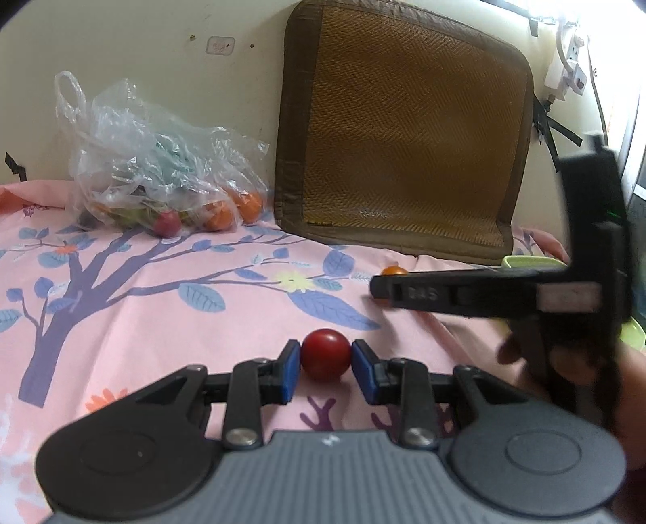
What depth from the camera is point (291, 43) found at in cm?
27.0

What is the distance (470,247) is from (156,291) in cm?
38.8

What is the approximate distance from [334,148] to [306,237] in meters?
0.121

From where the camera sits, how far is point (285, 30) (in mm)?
265

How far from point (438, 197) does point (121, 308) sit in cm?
40.1

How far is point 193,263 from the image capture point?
0.784ft

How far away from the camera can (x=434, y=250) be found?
37.2 cm

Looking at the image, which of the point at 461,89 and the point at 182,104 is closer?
the point at 182,104

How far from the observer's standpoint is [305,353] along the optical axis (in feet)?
0.462

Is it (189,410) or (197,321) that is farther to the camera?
(197,321)

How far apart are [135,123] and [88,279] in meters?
0.182

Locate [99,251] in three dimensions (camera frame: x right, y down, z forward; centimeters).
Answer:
(-21.3, -2.4, 21.7)

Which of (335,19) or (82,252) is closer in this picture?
(82,252)

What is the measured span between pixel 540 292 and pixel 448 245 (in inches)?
11.61

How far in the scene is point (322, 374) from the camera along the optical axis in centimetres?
14.0

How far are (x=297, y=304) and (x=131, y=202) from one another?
0.645 feet

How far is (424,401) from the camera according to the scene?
74 millimetres

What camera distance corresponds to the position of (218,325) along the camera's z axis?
0.182 metres

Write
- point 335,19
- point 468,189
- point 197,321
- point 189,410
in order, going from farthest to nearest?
1. point 468,189
2. point 335,19
3. point 197,321
4. point 189,410

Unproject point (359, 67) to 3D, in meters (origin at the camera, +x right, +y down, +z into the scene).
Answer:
(0.036, -0.252, 0.296)

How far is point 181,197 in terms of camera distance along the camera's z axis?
266 mm

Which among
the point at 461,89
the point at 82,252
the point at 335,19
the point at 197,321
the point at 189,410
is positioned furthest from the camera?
the point at 461,89

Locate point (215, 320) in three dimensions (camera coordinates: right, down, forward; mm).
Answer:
(-75, 29, 185)
